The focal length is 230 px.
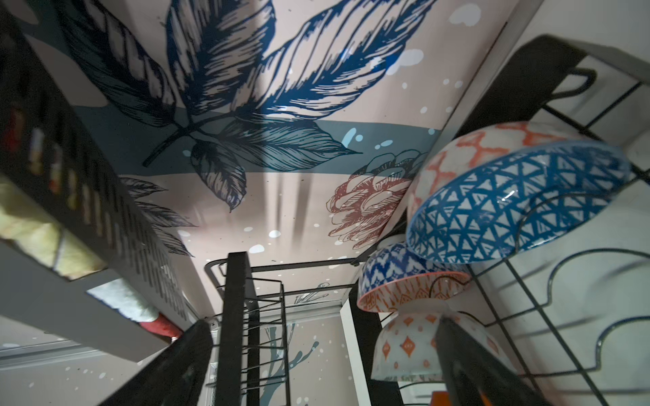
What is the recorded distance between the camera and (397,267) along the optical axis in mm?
208

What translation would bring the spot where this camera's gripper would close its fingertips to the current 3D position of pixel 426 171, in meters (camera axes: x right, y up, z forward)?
(0.067, 0.067, 0.054)

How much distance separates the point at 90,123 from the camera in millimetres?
241

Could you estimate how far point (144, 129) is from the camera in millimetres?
255

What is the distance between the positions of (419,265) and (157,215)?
0.379 metres

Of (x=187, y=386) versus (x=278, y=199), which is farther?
(x=278, y=199)

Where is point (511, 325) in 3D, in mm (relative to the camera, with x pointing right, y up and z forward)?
(150, -95, 183)

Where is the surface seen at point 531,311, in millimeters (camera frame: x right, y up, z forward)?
(152, -77, 167)

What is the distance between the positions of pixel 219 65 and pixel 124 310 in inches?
8.78

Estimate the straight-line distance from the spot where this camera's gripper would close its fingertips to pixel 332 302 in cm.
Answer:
71.7

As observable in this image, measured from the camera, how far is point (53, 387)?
563mm

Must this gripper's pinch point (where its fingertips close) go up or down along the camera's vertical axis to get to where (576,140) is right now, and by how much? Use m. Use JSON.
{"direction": "up", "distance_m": 0.076}

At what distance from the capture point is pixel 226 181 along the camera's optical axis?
1.082 ft

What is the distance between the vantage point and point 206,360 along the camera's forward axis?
93 mm

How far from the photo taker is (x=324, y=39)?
8.62 inches

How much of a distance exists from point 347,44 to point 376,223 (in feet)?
1.026

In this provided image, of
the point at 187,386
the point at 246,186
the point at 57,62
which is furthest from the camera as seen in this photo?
the point at 246,186

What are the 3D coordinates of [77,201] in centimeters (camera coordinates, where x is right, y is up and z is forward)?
(-15.5, -0.1, 14.3)

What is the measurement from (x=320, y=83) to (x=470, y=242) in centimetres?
20.7

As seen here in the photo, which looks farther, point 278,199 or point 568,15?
point 278,199

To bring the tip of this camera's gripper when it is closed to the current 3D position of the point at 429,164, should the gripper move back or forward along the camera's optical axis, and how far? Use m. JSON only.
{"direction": "forward", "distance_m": 0.056}

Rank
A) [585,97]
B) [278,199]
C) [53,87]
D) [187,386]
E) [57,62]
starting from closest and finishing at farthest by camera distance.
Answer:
1. [187,386]
2. [585,97]
3. [53,87]
4. [57,62]
5. [278,199]

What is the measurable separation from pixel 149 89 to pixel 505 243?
0.351 metres

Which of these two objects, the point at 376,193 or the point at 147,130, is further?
the point at 376,193

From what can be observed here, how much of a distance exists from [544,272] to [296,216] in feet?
1.066

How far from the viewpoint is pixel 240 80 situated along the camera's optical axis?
0.772 feet

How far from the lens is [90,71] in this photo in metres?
0.208
